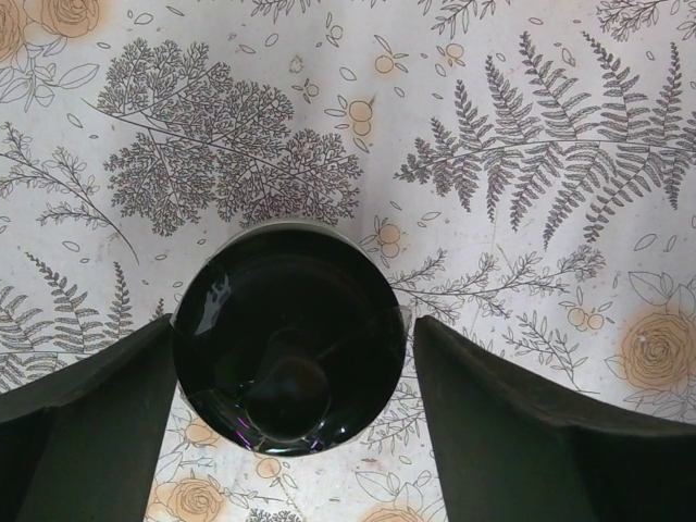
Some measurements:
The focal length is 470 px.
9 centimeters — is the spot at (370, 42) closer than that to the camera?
No.

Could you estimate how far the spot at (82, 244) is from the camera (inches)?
8.4 inches.

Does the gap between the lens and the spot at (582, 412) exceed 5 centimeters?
Yes.

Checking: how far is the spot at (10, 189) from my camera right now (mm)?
208 millimeters.

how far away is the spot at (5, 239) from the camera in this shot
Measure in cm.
21.0 centimeters.

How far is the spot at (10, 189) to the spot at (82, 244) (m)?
0.042 meters.

